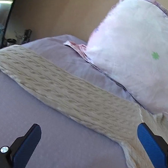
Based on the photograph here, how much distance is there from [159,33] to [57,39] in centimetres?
32.6

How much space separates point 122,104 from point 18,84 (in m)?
0.24

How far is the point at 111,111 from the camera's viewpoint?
0.24 meters

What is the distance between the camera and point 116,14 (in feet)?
1.06

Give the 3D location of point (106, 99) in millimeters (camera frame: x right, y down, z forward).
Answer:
(51, 36, 263)

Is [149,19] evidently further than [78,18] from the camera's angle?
No

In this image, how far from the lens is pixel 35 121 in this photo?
0.15 meters

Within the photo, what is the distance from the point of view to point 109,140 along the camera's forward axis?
18.8cm

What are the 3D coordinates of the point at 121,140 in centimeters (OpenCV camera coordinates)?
(6.9, 10.5, 18.7)

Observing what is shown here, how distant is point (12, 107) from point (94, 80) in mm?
207

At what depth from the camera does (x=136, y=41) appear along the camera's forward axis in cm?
29.8

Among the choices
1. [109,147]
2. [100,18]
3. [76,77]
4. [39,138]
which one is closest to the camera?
[39,138]

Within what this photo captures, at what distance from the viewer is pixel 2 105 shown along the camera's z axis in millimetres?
136

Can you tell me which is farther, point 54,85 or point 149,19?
point 149,19

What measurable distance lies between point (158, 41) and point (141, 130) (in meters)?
0.31

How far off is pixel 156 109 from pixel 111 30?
299 mm

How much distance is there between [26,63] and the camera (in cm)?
21.2

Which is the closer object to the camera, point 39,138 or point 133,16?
point 39,138

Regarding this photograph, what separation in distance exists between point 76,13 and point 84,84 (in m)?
0.40

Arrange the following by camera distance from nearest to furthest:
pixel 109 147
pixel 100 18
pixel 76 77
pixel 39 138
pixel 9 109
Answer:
pixel 39 138
pixel 9 109
pixel 109 147
pixel 76 77
pixel 100 18

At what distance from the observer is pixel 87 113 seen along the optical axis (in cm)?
20.5

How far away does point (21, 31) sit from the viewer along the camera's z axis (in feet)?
1.93

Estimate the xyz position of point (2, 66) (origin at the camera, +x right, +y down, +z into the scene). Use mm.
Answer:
(-149, -34, 173)
